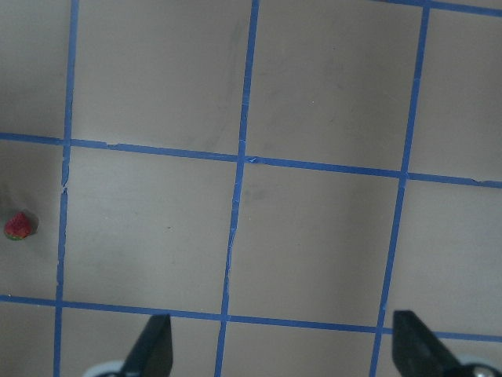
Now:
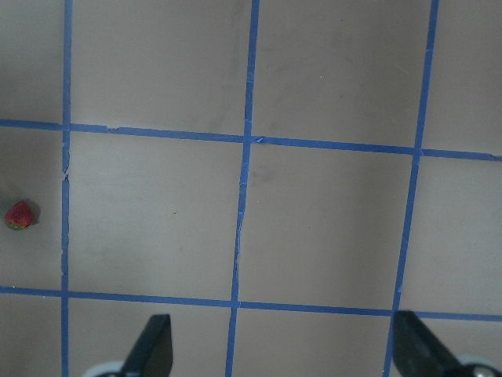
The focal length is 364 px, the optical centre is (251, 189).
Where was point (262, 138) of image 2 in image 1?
[255, 158]
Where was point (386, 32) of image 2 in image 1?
[376, 61]
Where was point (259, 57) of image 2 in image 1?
[254, 81]
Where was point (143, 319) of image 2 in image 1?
[135, 330]
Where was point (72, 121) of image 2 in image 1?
[73, 136]
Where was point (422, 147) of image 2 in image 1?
[408, 171]
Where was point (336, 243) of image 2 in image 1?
[324, 261]
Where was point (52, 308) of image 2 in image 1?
[46, 317]
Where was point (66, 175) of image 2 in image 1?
[65, 188]
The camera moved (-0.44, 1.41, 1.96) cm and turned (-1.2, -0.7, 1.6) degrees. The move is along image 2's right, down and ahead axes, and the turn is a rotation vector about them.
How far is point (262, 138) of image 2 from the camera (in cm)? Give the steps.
Same point in image 1: (255, 158)
Lens distortion: small
With the camera's turn undone = (255, 158) rotated by (1.2, 0.7, -1.6) degrees = (258, 150)
Shift in y = 150 − 138 = 12 px
Pixels from centre = 150 − 189 = -39 px
Depth = (focal length × move down − pixels from centre × move ahead) ÷ shift = (364 × 1.41 − (-39) × 1.96) ÷ 12 = (513.24 − (-76.44)) ÷ 12 = 589.68 ÷ 12 = 49.1 cm
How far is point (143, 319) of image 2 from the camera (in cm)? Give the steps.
Same point in image 1: (135, 330)
Lens distortion: small
With the camera's turn undone = (135, 330) rotated by (1.2, 0.7, -1.6) degrees = (145, 324)
Shift in y = 324 − 319 = 5 px, too small to triangulate
Depth ≈ 53.1 cm
